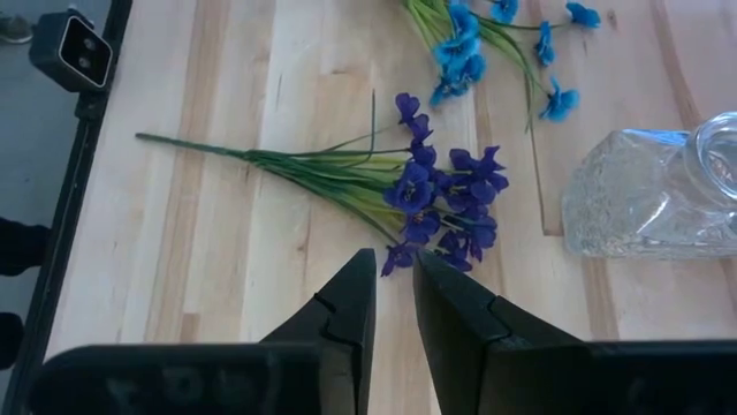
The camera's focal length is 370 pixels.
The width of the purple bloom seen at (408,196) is 2.3 cm.
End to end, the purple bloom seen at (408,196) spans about 3.2 cm.
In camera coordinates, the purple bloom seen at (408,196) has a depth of 23.4 cm.
